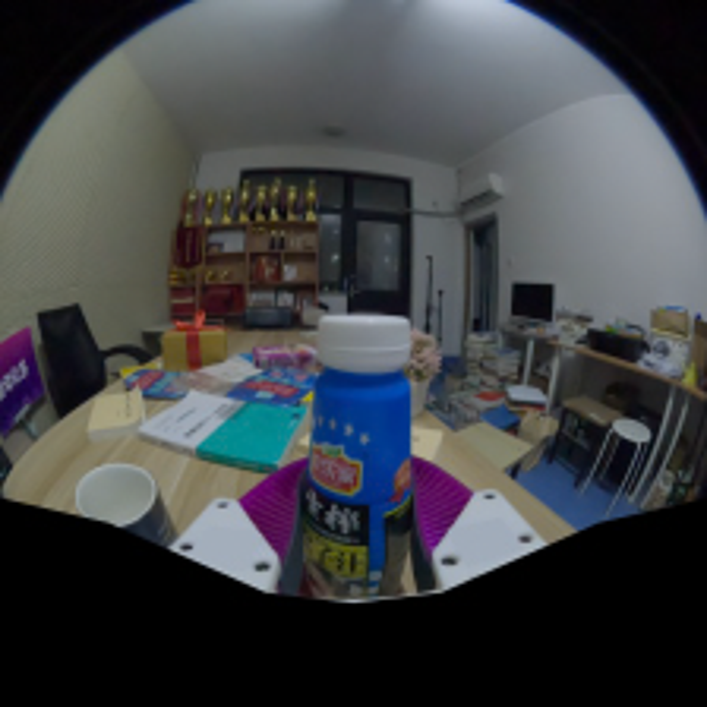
> Identify the one closer to the camera: the teal folder at (254, 430) or the blue plastic bottle at (361, 443). Tell me briefly.
The blue plastic bottle is closer to the camera.
> Estimate the camera's range to the spot at (342, 465). [centimetres] Tell me briefly.
I'd say 10.0 cm.
> How do the spot at (462, 140) and the spot at (317, 503) compare, which is closer to the camera? Tell me briefly.
the spot at (317, 503)
